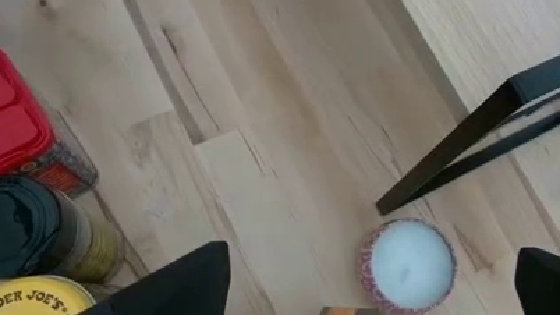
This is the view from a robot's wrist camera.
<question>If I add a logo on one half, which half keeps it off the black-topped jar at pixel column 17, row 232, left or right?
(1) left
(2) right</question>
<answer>(2) right</answer>
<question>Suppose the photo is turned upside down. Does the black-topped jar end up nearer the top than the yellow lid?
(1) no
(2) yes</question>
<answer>(1) no</answer>
